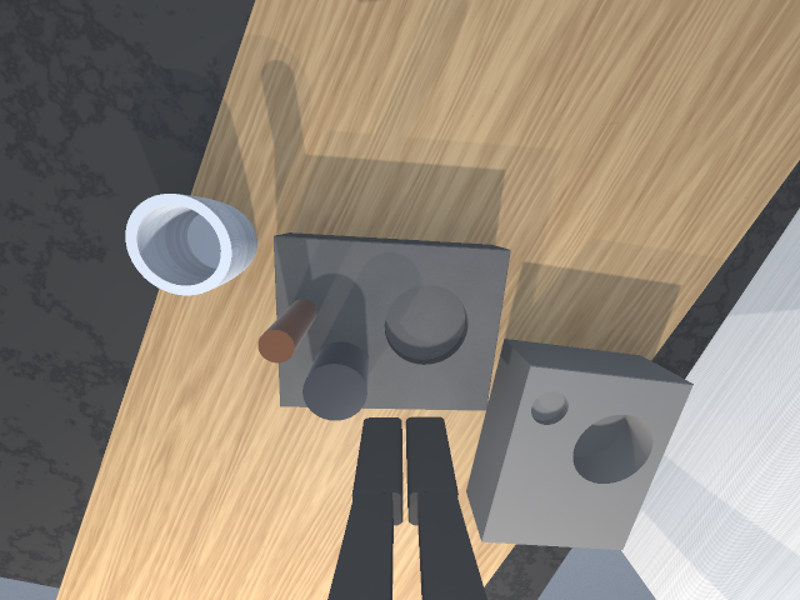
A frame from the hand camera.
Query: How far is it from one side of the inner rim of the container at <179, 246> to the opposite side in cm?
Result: 3.4
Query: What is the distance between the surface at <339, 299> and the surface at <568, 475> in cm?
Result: 16.4
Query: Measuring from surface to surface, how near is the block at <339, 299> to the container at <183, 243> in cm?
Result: 1.5
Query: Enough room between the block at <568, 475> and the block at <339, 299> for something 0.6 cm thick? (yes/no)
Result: yes
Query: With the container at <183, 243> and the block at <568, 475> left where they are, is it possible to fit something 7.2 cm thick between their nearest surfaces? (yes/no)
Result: yes
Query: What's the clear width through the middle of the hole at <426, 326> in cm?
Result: 4.3
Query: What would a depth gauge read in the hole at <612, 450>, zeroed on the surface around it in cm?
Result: 2.1
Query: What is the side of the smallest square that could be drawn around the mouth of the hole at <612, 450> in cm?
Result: 4.6
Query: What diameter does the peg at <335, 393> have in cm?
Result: 2.9
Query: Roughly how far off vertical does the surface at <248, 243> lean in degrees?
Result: 4
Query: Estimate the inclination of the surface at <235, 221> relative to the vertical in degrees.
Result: 3
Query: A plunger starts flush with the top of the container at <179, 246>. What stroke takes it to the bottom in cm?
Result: 3.3
